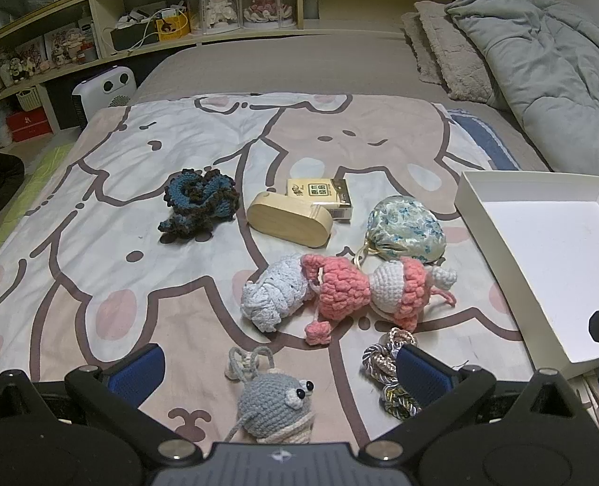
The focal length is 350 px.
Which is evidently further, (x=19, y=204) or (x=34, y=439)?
(x=19, y=204)

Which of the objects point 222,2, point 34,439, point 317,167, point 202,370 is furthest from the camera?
point 222,2

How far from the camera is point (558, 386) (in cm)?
7.2

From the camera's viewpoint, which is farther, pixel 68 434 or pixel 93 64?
pixel 93 64

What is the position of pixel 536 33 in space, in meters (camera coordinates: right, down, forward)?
(0.611, -0.546, 0.622)

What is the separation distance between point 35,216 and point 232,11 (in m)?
1.013

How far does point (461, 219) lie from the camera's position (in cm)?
41.7

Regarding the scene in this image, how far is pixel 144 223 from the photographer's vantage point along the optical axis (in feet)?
1.312

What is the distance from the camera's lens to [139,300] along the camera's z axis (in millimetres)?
316

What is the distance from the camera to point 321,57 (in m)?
0.874

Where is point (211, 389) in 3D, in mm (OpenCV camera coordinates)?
(-70, 117, 257)

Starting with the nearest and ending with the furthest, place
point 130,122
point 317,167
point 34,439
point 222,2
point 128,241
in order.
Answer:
point 34,439
point 128,241
point 317,167
point 130,122
point 222,2

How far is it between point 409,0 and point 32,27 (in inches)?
61.87

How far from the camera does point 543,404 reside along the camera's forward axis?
0.242 ft

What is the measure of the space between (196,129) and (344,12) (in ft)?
3.283

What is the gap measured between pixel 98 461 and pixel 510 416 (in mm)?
88

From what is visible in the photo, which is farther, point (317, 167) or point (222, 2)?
point (222, 2)

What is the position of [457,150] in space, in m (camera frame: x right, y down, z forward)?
(0.259, -0.154, 0.519)

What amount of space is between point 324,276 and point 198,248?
0.515 ft

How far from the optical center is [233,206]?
1.272ft

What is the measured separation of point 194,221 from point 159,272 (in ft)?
0.224

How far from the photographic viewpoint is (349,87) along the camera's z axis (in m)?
0.734

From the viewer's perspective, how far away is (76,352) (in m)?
0.264
